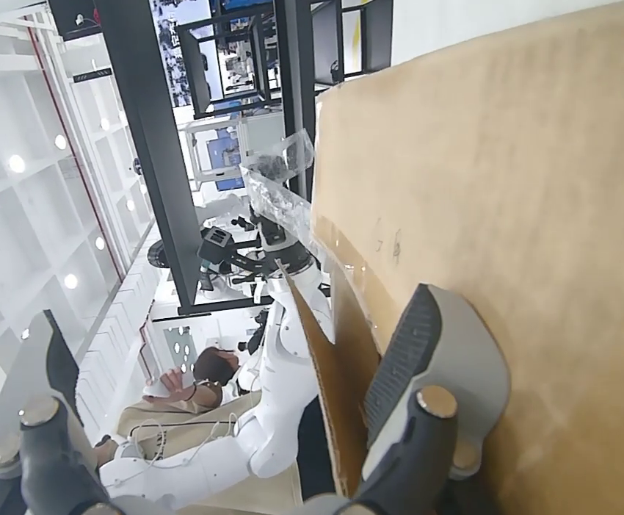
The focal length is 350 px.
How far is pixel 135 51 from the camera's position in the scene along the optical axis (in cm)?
64.4

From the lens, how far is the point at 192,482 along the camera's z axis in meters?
0.56

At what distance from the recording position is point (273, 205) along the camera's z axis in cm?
41.7

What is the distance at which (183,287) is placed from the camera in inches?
31.08

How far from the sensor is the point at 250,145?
3461mm

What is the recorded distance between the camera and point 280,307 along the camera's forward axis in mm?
523
